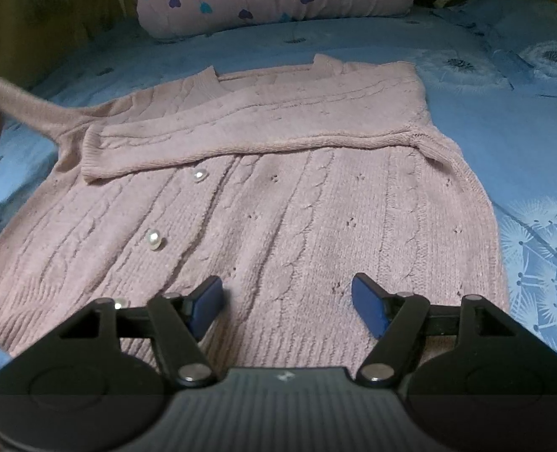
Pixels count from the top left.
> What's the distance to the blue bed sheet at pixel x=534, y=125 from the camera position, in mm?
238
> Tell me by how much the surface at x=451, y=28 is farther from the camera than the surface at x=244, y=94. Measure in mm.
254
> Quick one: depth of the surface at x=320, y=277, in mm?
160
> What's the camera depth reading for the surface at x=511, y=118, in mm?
254
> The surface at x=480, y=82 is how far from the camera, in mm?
323
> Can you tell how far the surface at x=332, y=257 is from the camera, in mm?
168
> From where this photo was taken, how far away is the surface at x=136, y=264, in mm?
187
